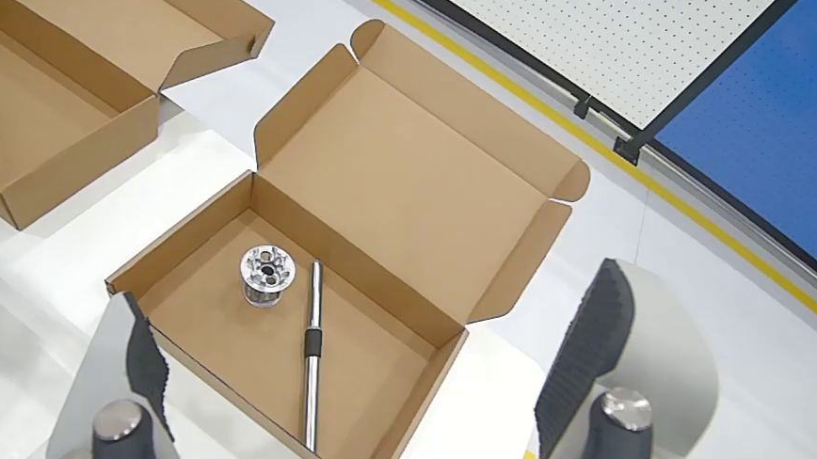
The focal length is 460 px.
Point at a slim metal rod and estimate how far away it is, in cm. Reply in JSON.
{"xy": [318, 268], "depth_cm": 53.5}
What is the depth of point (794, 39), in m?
1.286
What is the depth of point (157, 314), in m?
0.471
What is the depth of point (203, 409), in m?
0.443
